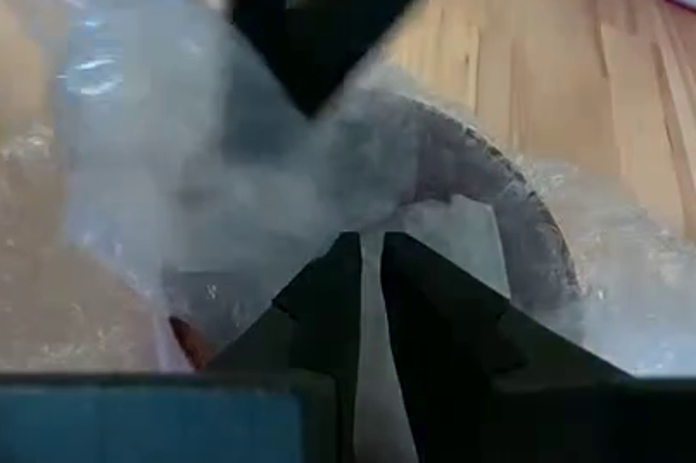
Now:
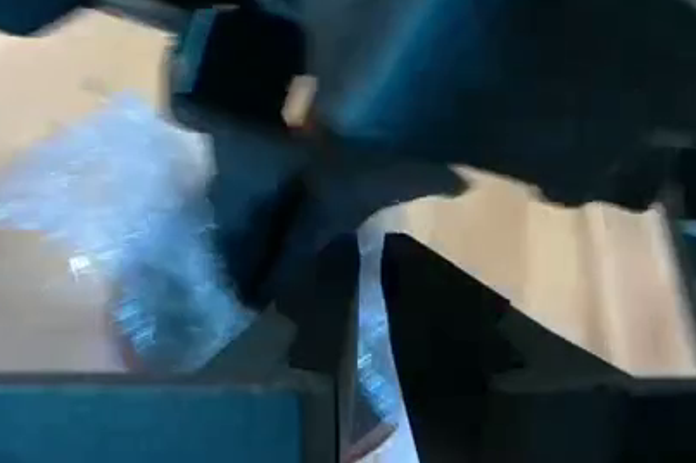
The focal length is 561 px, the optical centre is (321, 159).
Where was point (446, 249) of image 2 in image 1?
[528, 166]
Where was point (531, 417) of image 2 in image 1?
on the gripper
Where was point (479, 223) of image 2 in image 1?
[561, 138]
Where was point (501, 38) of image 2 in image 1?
moved
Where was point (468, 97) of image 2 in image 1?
moved
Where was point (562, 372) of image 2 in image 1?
on the gripper
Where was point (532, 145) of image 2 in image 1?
moved
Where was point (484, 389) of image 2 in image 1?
on the gripper
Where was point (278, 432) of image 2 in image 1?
on the gripper
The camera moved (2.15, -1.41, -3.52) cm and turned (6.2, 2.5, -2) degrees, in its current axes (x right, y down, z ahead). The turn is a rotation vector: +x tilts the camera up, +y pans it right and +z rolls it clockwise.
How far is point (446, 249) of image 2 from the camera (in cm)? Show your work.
Match in image 1: (528, 166)
Lens distortion: small
With the camera's turn undone = (528, 166) rotated by (-6.2, -2.5, 2) degrees = (501, 233)
Disparity in x = 501 − 446 = 55 px
Pixels from centre = 501 − 321 = 180 px
Depth = (focal length × move right − pixels from centre × move ahead) / disparity = (561 × 2.15 − 180 × (-3.52)) / 55 = (1206.15 − (-633.6)) / 55 = 1839.75 / 55 = 33.5 cm
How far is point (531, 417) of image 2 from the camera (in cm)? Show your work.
Match in image 1: it moves with the camera, so can't triangulate
Estimated depth ≈ 4.8 cm
